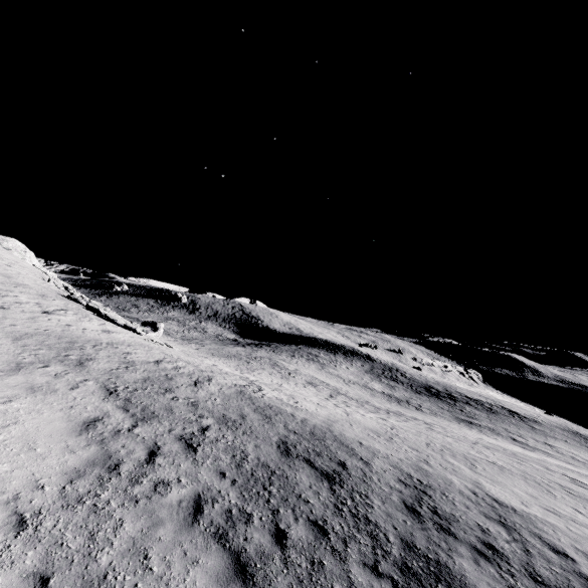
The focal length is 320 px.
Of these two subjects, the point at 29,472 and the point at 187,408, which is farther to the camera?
the point at 187,408

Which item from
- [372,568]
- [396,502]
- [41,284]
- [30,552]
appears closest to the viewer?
[30,552]

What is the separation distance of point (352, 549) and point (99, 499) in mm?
5433

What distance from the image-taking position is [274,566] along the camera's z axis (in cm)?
598

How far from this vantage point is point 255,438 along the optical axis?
10688 mm

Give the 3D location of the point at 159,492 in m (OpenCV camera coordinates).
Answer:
(-3.02, 4.49, 7.12)

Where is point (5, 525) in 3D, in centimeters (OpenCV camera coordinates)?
(-489, 395, 537)

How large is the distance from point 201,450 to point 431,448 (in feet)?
36.8

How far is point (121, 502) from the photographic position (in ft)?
21.5

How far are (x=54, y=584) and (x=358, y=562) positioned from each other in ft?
17.6

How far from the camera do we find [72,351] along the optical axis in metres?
13.6

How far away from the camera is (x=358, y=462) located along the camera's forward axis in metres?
10.7

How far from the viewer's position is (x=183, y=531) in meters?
6.26

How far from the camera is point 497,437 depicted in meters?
36.7

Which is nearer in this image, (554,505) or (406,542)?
(406,542)

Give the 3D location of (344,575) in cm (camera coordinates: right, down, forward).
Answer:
(98, 552, 611)

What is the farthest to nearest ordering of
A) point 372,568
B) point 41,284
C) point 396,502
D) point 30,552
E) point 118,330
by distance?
1. point 41,284
2. point 118,330
3. point 396,502
4. point 372,568
5. point 30,552

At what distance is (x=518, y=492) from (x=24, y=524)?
1493 centimetres

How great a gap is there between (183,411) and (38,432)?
166 inches

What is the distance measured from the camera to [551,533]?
9035mm

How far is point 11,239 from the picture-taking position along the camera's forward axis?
49453 millimetres

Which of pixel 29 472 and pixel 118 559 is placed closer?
pixel 118 559

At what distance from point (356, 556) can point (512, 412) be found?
62.7 m
